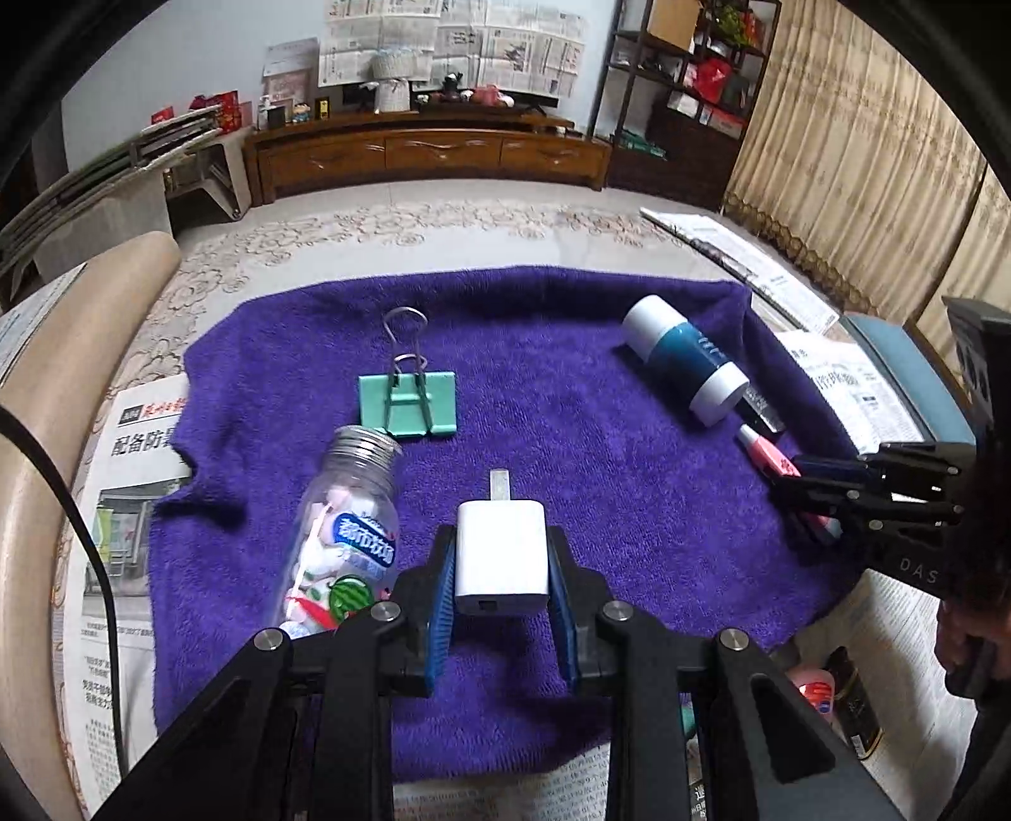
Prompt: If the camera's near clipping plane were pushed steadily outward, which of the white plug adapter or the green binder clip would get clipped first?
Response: The white plug adapter.

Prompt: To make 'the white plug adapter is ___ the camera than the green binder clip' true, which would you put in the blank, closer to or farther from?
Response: Closer to.

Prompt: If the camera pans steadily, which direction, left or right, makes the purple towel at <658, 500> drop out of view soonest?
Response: Left.

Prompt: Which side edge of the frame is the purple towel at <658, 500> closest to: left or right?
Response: Right.

